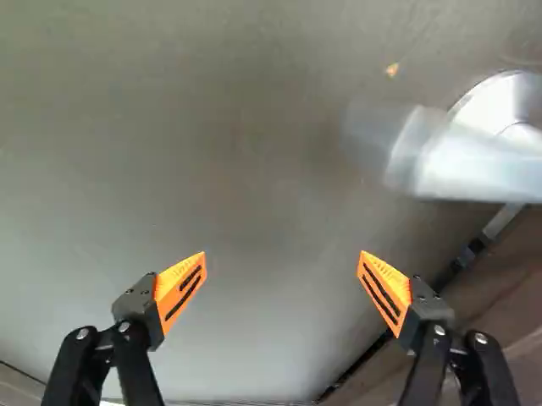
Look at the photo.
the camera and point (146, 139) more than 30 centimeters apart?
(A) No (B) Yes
(A) No
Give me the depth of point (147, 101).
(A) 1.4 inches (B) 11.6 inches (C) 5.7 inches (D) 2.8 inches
(C) 5.7 inches
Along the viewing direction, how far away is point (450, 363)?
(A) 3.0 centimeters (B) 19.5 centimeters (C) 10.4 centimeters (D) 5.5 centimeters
(C) 10.4 centimeters
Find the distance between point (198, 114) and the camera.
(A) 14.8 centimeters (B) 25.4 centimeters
(A) 14.8 centimeters
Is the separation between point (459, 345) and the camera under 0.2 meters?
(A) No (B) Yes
(B) Yes
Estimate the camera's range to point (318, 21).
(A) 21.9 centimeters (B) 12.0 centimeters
(B) 12.0 centimeters
